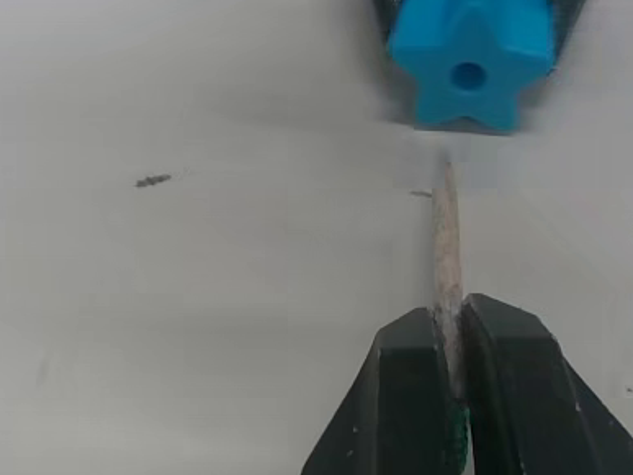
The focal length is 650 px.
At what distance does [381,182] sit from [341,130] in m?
0.018

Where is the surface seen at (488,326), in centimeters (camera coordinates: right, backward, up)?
(2.2, -8.0, -1.1)

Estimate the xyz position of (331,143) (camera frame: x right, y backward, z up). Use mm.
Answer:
(3, -143, 21)

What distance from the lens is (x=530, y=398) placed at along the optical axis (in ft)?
0.217

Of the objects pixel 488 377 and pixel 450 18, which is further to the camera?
pixel 450 18

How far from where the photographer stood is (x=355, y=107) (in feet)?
0.489

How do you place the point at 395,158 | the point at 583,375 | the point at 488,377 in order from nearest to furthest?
the point at 488,377 < the point at 583,375 < the point at 395,158

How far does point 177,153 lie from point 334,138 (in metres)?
0.035

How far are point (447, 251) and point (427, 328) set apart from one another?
0.134 feet

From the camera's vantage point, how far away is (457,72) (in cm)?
13.7

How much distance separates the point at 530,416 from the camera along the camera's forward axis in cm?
6.4

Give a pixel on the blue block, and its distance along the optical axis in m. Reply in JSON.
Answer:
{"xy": [470, 33], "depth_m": 0.127}

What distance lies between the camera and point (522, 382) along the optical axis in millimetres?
68

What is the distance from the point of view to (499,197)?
0.128m

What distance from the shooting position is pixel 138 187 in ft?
0.476

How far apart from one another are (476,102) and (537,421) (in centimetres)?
8.9

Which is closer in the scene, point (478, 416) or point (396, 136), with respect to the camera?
point (478, 416)

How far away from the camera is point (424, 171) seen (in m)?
0.136
